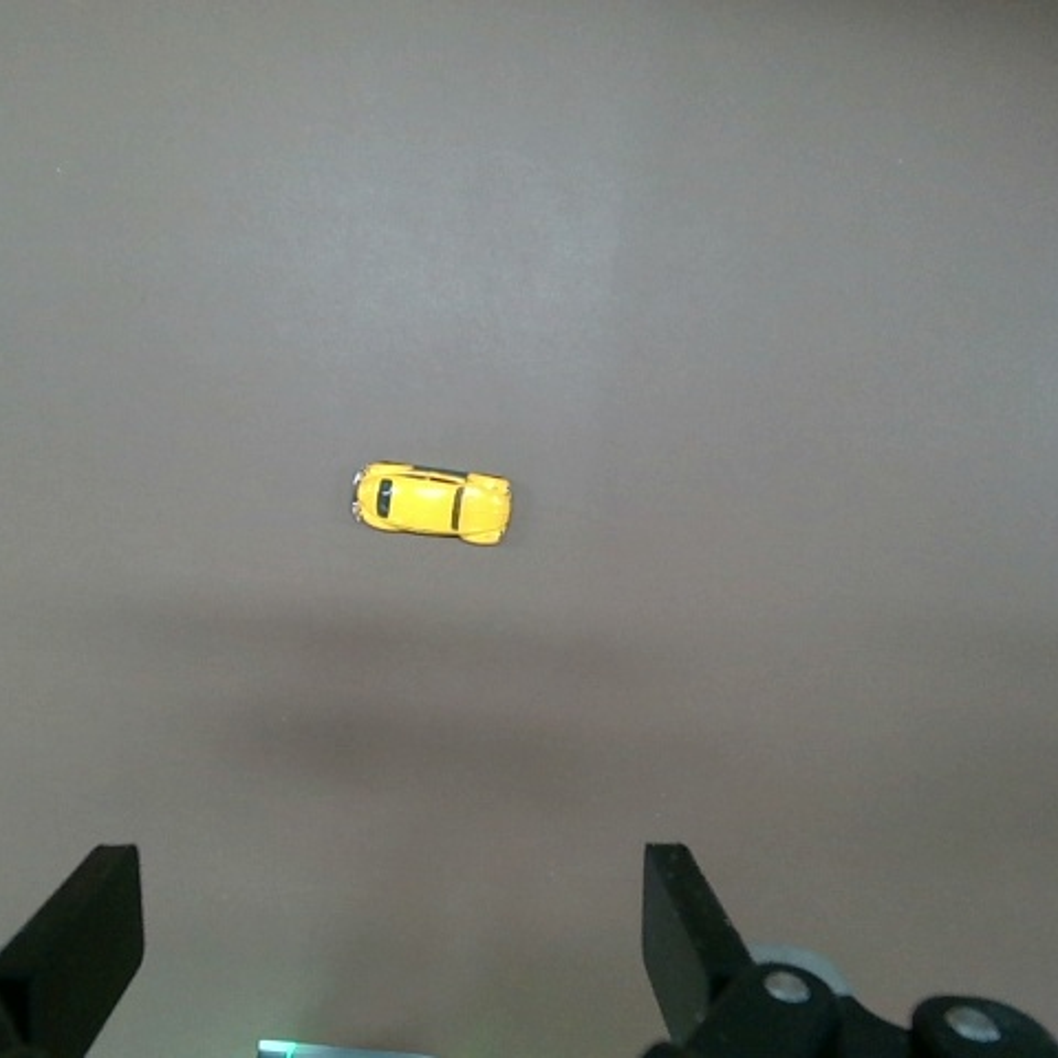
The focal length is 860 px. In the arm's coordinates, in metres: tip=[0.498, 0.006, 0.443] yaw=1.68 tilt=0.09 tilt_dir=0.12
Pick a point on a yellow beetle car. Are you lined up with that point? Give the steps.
Yellow beetle car: at (400, 497)
Spot straight below the gripper: (431, 519)
Gap right in the image: about -0.020 m
Gap up in the image: about 0.016 m
Image right, in the arm's axes = (cos(yaw), sin(yaw)) = (cos(1.68), sin(1.68)) = (-0.109, 0.994)
Image up, in the arm's axes = (-sin(yaw), cos(yaw)) = (-0.994, -0.109)
Move = gap right * image right + gap up * image up = -0.020 * (-0.109, 0.994) + 0.016 * (-0.994, -0.109) = (-0.014, -0.022) m
New position = tip + move = (0.498, 0.006) + (-0.014, -0.022) = (0.484, -0.016) m
Distance to move = sqrt((-0.014)^2 + (-0.022)^2) = 0.026 m
Lined up (within 0.02 m)? 0.026 >= 0.02, so no
